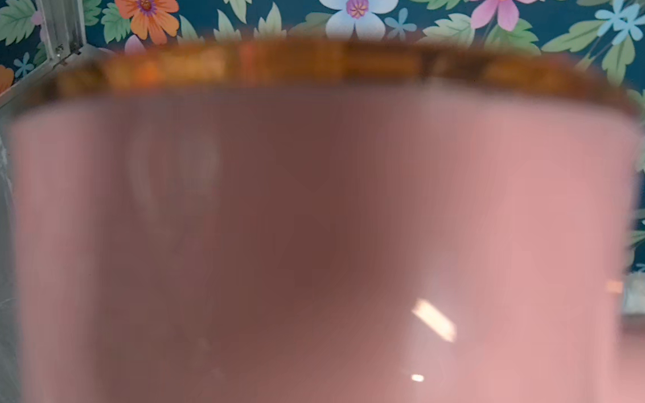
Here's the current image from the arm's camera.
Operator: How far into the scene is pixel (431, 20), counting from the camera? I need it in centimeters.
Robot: 45 centimeters, roughly.
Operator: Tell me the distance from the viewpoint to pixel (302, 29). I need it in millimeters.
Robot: It's 489 millimeters away.
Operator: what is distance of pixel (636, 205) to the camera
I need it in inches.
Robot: It's about 21 inches away.
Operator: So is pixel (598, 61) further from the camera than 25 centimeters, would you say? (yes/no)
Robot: Yes
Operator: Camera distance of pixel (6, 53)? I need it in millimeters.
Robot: Somewhere near 479 millimeters.
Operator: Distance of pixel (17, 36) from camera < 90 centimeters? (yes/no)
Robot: Yes
